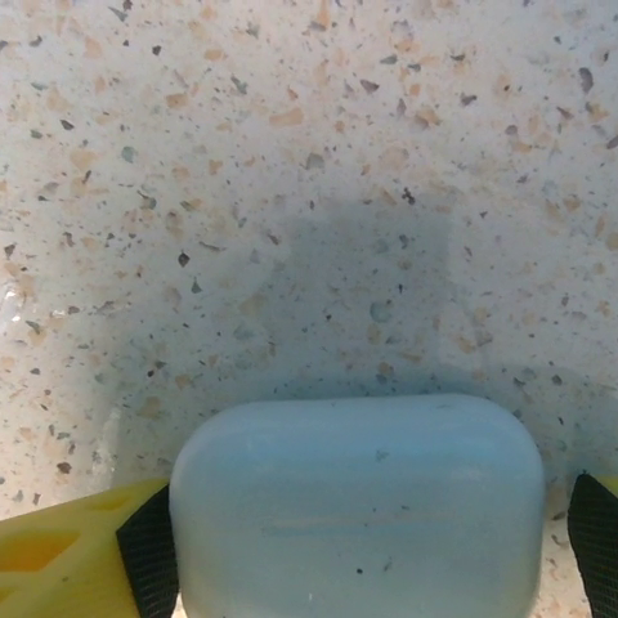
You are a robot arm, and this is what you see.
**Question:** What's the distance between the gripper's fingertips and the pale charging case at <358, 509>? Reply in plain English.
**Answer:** 0.8 inches away.

